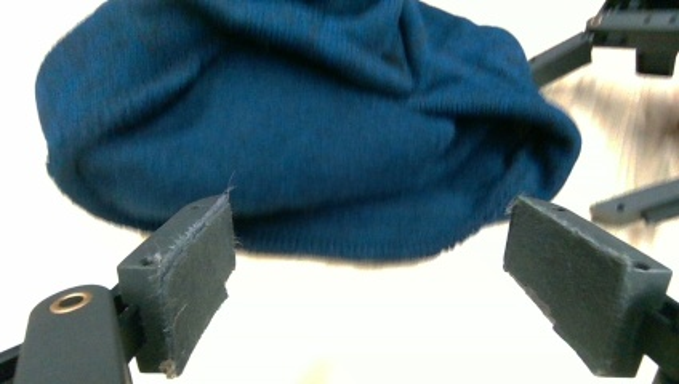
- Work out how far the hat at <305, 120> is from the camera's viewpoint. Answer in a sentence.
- Looking through the camera, the hat at <305, 120> is about 14.1 centimeters away.
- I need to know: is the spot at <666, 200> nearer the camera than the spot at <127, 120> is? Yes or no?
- No.
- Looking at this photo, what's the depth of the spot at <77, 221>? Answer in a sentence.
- The spot at <77, 221> appears at a camera distance of 15.0 centimeters.
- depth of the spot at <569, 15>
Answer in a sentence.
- In this image, the depth of the spot at <569, 15> is roughly 28.5 centimeters.
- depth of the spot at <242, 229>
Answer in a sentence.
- The camera is separated from the spot at <242, 229> by 15.6 centimeters.
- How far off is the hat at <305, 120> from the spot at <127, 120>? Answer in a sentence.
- From the spot at <127, 120> to the hat at <305, 120> it is 6.8 centimeters.
